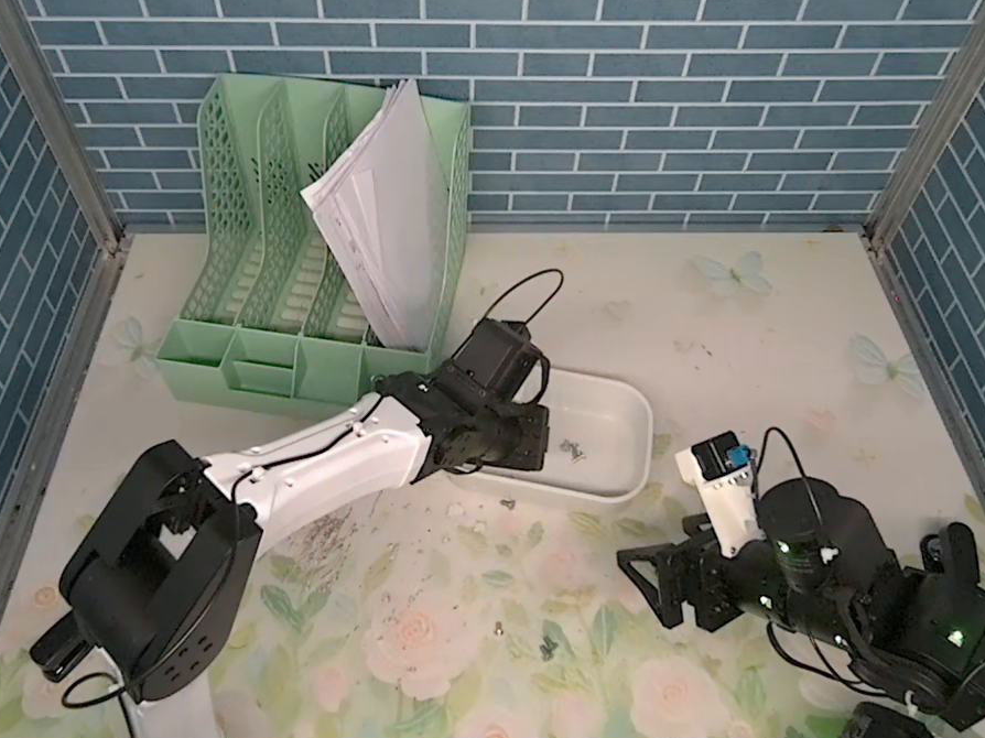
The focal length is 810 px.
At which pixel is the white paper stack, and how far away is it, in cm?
(386, 207), 93.1 cm
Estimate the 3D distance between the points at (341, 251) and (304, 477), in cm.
41.0
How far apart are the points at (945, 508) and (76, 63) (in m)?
1.204
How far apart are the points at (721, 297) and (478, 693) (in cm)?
63.4
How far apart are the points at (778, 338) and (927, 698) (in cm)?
65.4
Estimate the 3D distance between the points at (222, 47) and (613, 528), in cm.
76.1
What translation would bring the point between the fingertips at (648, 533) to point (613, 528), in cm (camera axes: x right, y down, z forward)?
0.3, 4.9, 19.2
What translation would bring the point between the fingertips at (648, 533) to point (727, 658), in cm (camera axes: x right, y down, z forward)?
10.5, 15.8, 9.9
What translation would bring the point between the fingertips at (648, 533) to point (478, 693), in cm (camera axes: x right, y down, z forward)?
-15.4, 18.4, 7.7
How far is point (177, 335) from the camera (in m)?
1.018
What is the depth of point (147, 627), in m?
0.466
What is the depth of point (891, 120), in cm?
112.5
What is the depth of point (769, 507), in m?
0.573
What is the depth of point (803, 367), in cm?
108.6
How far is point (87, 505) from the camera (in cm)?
95.2
